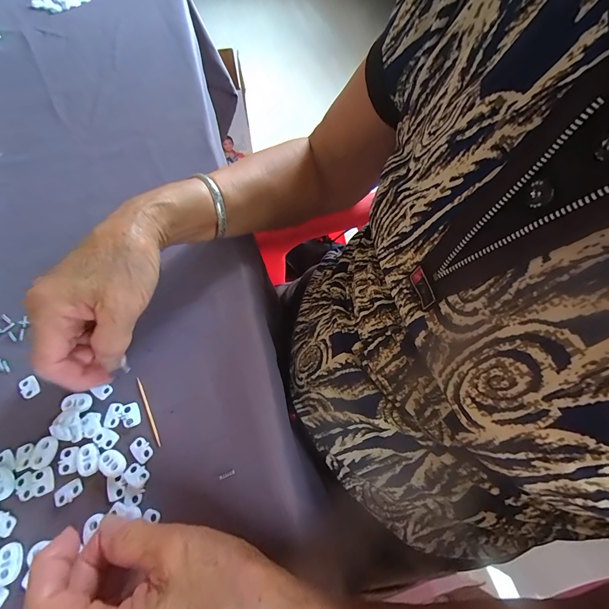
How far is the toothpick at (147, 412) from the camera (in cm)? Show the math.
Opposite edges: (136, 377), (160, 447)
True span ≈ 6.0 cm
Span in the image = sqrt((160 - 136)^2 + (447 - 377)^2) = 74 px
Focal length ≈ 310 px
Depth = focal length * true span / span in the image = 310 * 6.0 / 74 = 25.1 cm
